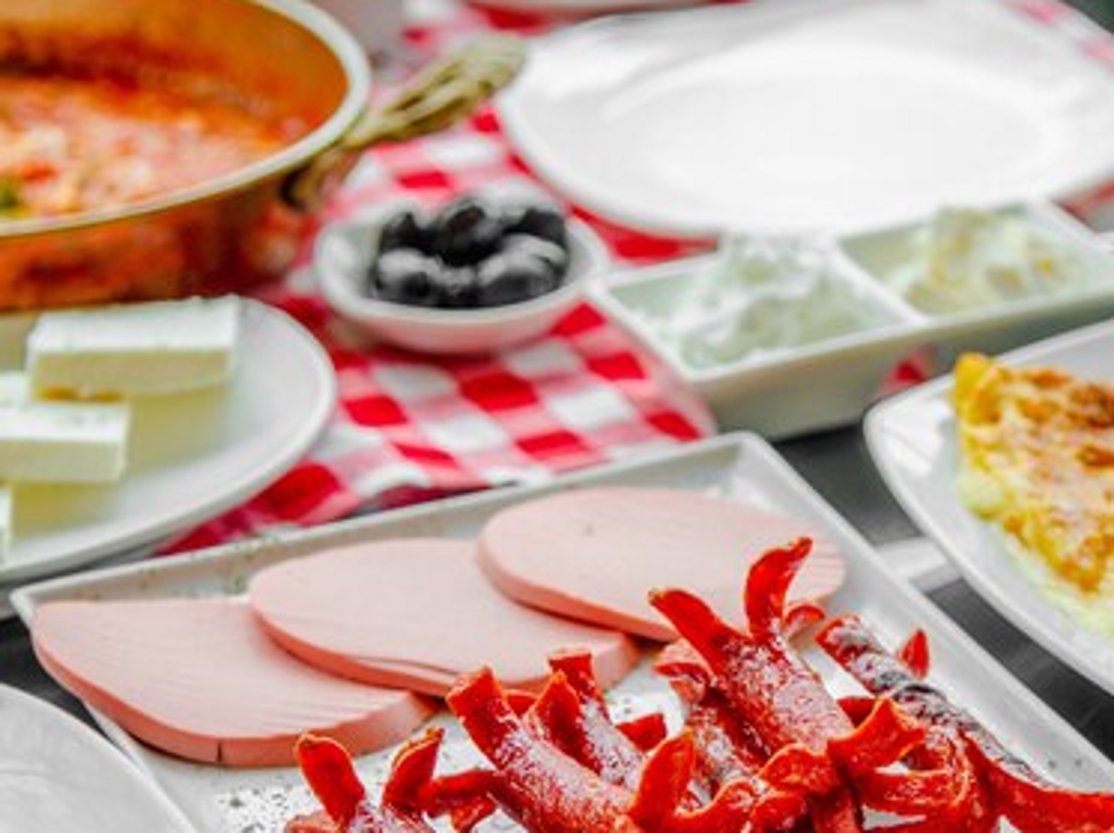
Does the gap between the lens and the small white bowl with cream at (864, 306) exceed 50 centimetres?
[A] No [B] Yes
B
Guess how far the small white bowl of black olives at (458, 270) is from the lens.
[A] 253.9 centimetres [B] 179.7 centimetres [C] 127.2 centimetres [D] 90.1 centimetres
C
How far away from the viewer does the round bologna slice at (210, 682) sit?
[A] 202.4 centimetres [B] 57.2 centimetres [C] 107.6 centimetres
C
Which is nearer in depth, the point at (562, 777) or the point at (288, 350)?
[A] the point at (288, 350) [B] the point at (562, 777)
B
